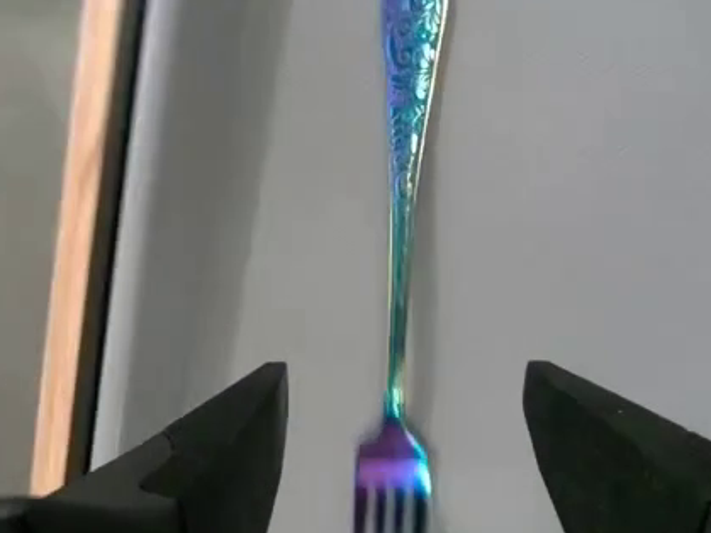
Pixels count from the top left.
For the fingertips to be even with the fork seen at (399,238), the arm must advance 2 in.
